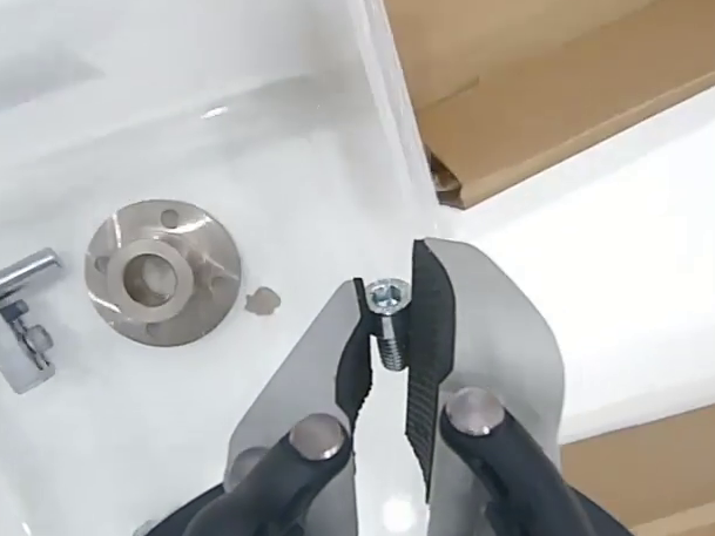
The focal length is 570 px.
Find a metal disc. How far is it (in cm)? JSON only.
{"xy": [162, 263], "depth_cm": 21.0}
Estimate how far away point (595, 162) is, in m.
0.234
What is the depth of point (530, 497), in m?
0.074
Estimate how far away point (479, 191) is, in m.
0.158
